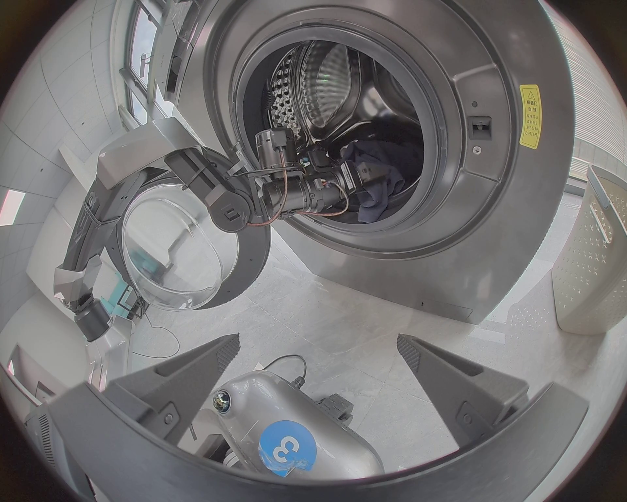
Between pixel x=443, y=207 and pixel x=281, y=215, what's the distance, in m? 0.209 m.
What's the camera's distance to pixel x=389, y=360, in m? 0.382 m.
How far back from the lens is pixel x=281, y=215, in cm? 22.5 cm.
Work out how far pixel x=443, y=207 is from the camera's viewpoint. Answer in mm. 171 mm.
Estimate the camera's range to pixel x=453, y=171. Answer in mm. 132 mm.
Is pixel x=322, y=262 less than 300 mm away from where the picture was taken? No.
